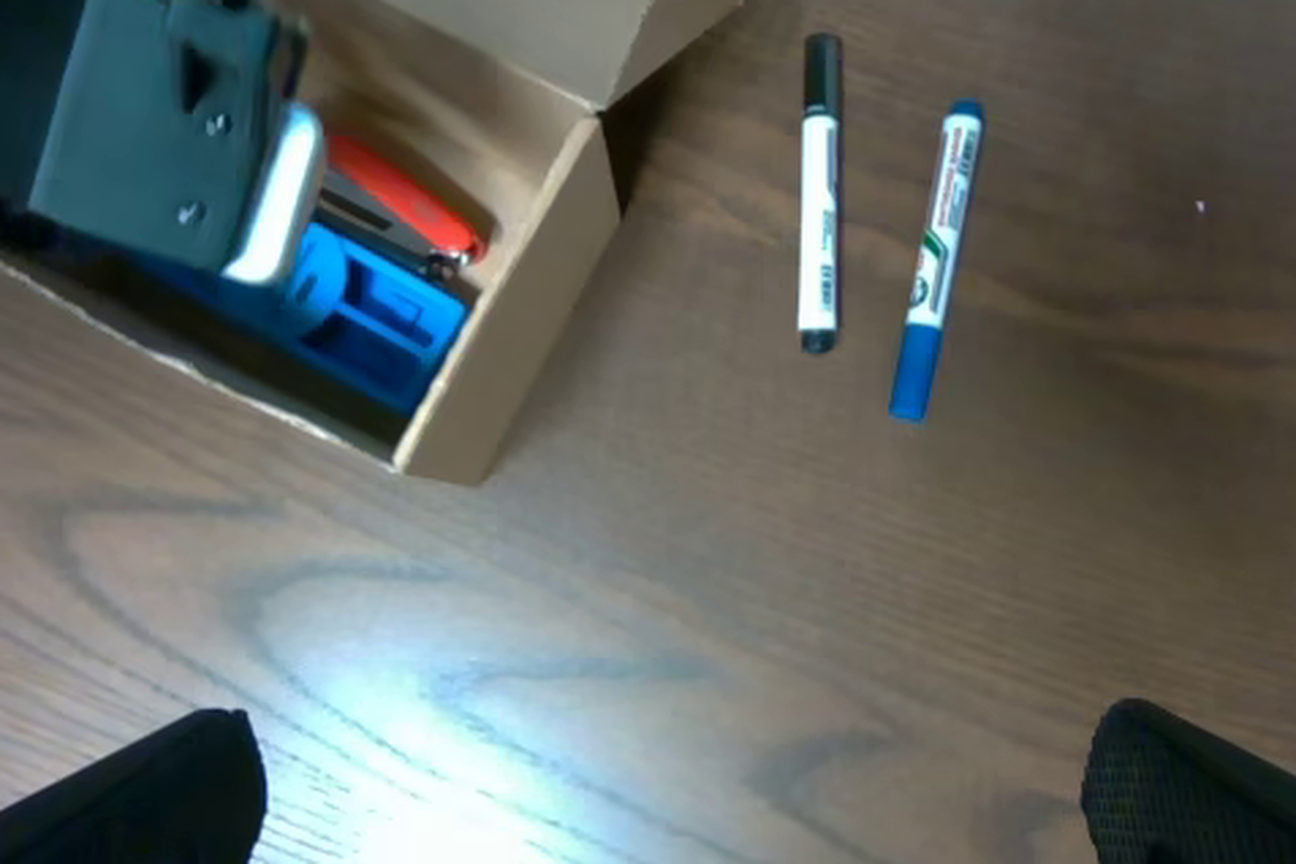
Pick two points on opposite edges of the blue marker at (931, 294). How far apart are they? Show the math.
Physical size ~ 13.9 cm
Edges: (907, 420), (968, 102)
Apparent size = sqrt((968 - 907)**2 + (420 - 102)**2) = 324 px
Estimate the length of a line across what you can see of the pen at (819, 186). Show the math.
Physical size ~ 14.3 cm
Edges: (819, 33), (819, 351)
Apparent size = 351 - 33 = 318 px
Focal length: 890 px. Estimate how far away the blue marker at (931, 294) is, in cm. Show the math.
Depth = focal length * physical size / apparent size = 890 * 13.9 / 324 = 38.2 cm
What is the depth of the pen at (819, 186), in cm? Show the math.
Depth = focal length * physical size / apparent size = 890 * 14.3 / 318 = 40.0 cm
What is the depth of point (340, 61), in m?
0.361
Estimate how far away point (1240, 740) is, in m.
0.355
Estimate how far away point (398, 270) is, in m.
0.362
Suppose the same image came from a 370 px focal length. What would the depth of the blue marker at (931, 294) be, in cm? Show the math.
Depth = focal length * physical size / apparent size = 370 * 13.9 / 324 = 15.9 cm
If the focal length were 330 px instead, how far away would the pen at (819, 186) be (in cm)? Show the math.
Depth = focal length * physical size / apparent size = 330 * 14.3 / 318 = 14.8 cm
